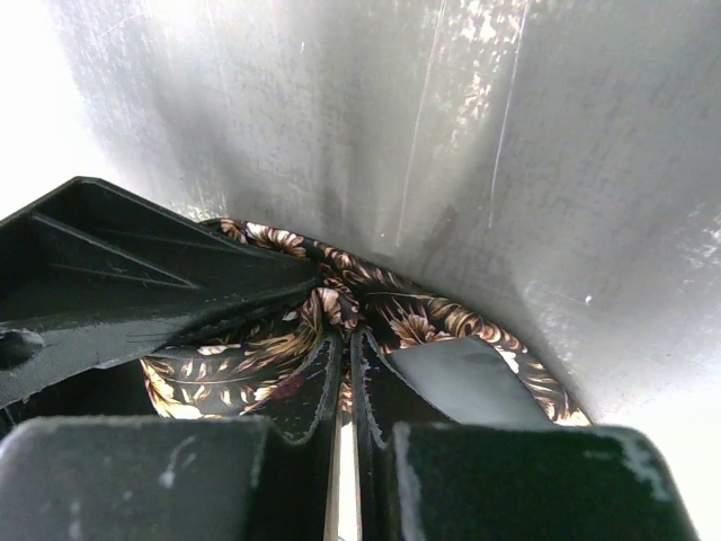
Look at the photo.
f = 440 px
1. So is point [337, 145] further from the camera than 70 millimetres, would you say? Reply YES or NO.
YES.
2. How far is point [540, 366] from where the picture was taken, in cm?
Estimated at 12 centimetres.
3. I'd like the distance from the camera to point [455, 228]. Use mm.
Roughly 109 millimetres from the viewpoint.
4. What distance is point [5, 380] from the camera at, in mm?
Estimated at 92 millimetres.
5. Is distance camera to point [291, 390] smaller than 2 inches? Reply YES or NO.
NO.
